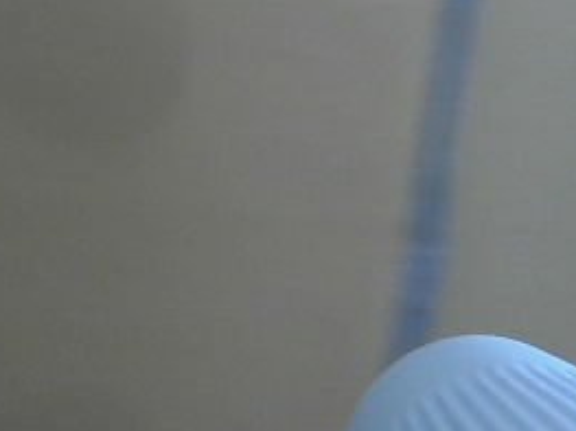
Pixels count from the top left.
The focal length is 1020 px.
[request] Need depth of the surface at (423,316) from the camera.
[reply] ~35.8cm
[request] Range to the surface at (491,3)?
[reply] ~33.6cm
[request] What's the range from the camera to the surface at (456,283)?
[reply] ~35.6cm
[request] In this picture, how far from the camera is the surface at (165,173)?
[reply] ~33.8cm
[request] depth from camera for the surface at (1,145)
[reply] ~33.0cm
